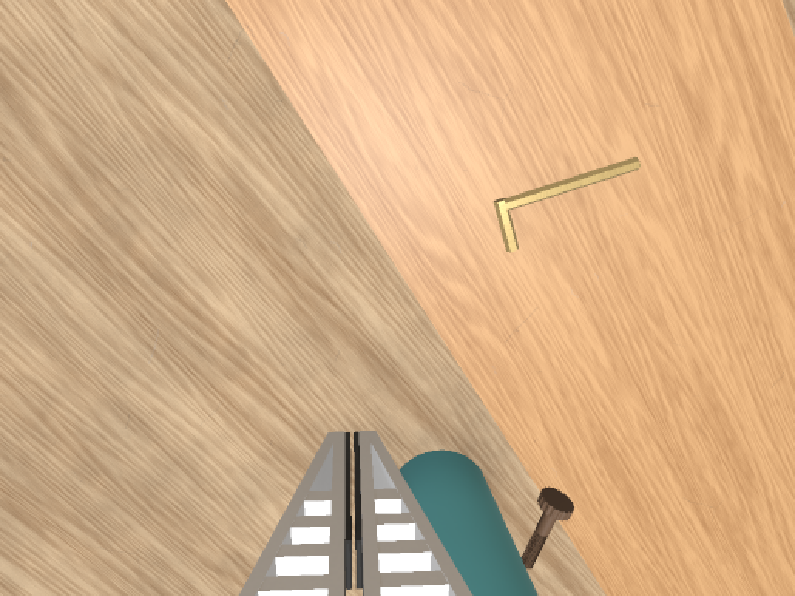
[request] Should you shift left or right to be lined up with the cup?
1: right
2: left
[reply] 1: right
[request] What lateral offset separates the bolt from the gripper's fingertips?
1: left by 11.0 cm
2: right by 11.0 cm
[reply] 2: right by 11.0 cm
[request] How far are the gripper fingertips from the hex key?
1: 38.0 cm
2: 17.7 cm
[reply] 2: 17.7 cm
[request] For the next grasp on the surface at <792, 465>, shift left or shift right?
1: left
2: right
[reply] 2: right
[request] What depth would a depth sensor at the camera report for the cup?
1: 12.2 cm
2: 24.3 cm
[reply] 2: 24.3 cm
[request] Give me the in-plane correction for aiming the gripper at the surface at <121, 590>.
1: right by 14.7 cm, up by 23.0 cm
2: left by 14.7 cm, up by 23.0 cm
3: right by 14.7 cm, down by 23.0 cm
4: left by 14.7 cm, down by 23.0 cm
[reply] 4: left by 14.7 cm, down by 23.0 cm
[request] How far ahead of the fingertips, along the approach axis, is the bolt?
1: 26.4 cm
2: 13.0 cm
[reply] 2: 13.0 cm
